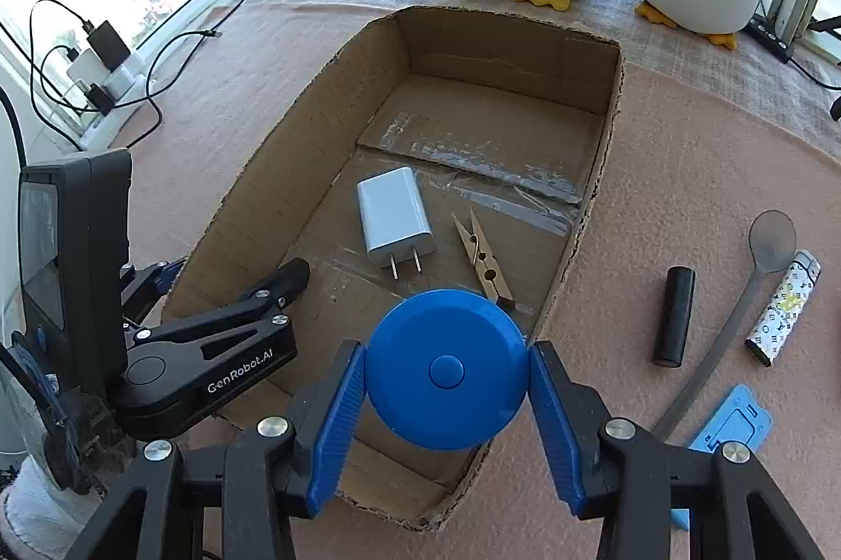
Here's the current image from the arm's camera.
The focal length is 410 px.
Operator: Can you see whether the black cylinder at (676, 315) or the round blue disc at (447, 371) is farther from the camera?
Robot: The black cylinder, I'd say.
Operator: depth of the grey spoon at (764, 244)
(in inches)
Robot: Approximately 7.5 in.
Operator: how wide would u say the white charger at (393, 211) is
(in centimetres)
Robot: About 3.5 cm.
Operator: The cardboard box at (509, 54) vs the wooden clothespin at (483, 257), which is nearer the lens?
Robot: Looks like the wooden clothespin.
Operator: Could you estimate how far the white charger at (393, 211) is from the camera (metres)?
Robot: Approximately 0.214 m.
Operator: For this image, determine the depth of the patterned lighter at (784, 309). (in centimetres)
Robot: The depth is 16.8 cm.
